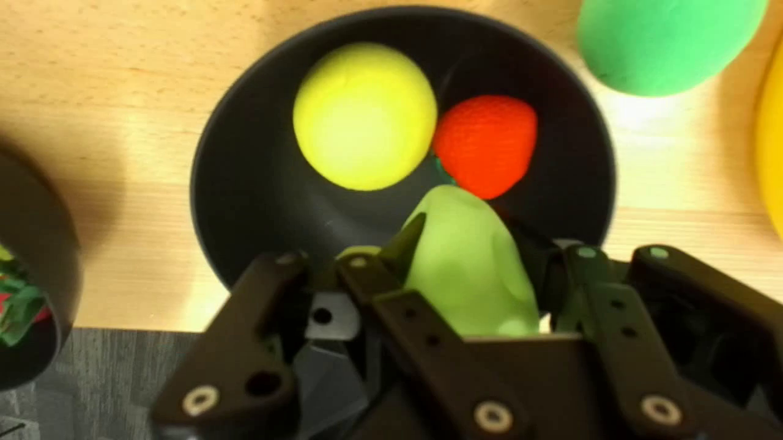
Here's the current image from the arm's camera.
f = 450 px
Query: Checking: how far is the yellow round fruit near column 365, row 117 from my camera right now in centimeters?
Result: roughly 16.6 cm
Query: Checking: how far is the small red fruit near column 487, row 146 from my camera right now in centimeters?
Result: roughly 19.0 cm
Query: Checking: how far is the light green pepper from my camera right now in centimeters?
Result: roughly 12.2 cm
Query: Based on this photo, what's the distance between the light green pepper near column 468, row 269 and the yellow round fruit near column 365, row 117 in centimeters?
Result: roughly 7.4 cm
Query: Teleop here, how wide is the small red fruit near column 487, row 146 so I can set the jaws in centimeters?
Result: roughly 4.4 cm
